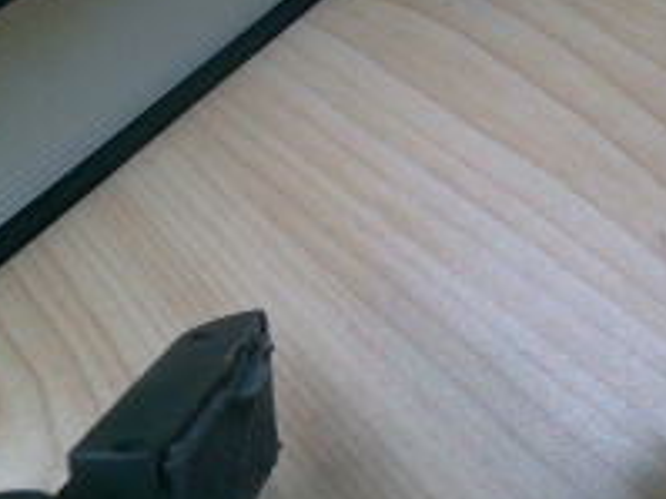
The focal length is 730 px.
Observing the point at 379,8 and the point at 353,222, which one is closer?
the point at 353,222

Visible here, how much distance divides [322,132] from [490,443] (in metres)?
0.07

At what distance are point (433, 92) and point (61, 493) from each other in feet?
0.37

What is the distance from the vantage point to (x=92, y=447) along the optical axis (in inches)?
2.55

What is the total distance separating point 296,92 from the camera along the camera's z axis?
15.5 centimetres

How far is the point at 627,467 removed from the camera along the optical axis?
10.4cm

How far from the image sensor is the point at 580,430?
0.11m

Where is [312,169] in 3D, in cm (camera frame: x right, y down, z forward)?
(-0.3, -1.5, 14.3)

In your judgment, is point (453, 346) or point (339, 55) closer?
point (453, 346)

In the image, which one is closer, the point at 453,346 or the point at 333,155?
the point at 453,346

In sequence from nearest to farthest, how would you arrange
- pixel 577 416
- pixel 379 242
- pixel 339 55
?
pixel 577 416 < pixel 379 242 < pixel 339 55

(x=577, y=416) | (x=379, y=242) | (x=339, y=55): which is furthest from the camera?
(x=339, y=55)

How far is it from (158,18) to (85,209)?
0.04m

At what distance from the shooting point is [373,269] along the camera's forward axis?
0.423 feet

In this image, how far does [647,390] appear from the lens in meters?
0.11

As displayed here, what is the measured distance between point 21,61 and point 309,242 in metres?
0.05

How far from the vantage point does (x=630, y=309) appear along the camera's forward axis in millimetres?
119

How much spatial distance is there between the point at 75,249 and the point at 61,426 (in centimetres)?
3.3

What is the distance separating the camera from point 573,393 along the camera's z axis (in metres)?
0.11

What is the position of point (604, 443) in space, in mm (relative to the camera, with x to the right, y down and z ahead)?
(42, 30, 107)

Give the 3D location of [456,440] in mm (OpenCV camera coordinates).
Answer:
(19, 30, 110)

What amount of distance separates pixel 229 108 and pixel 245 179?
1.9 cm

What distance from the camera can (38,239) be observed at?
139mm
